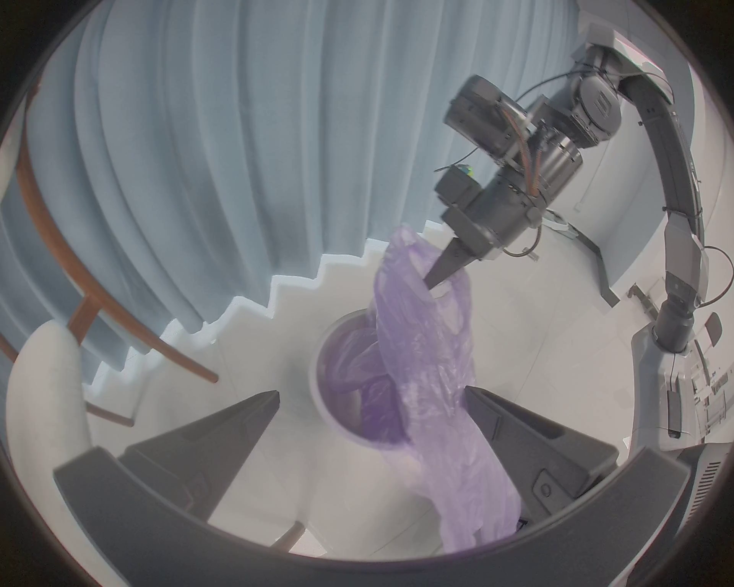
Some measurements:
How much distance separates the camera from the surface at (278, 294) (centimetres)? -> I'd estimate 66.0 centimetres.
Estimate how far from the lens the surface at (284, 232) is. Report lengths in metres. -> The surface at (284, 232) sits about 0.548 metres away.
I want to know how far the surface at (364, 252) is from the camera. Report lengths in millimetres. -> About 848 millimetres from the camera.
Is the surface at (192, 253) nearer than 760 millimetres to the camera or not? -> yes
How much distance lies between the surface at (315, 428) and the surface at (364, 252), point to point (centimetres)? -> Somewhere around 67.4 centimetres.
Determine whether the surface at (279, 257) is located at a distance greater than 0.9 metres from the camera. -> no
